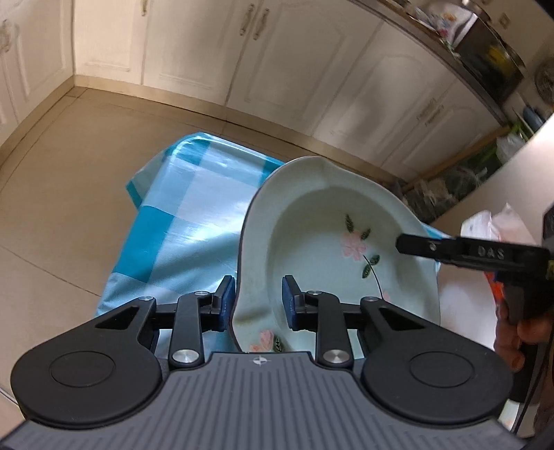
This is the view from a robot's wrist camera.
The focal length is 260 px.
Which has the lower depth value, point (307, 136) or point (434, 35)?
Point (434, 35)

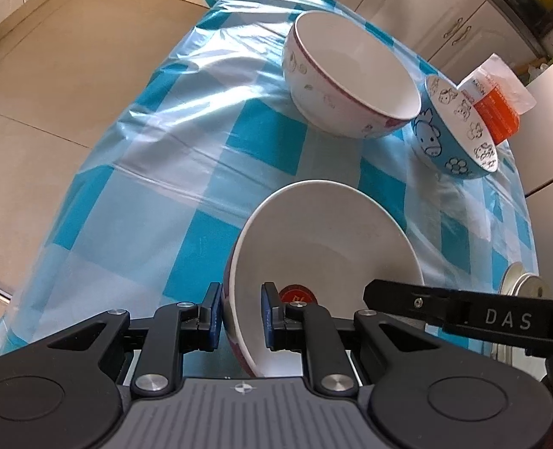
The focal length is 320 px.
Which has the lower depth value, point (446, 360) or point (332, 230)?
Point (446, 360)

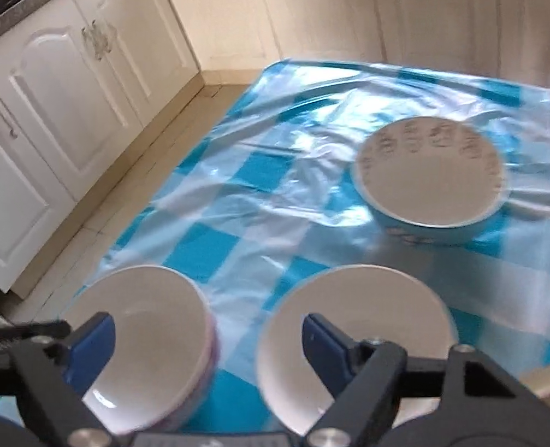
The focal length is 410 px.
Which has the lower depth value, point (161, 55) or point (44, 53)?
Point (44, 53)

